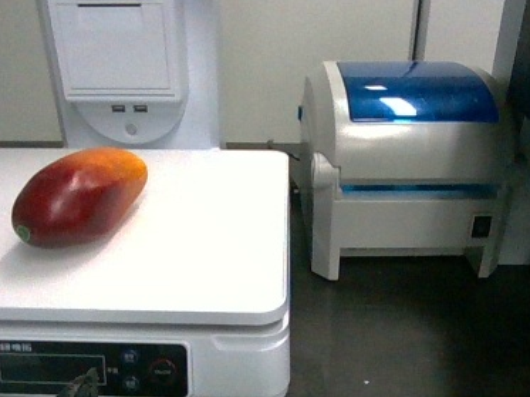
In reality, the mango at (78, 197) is 2.6 inches wide.
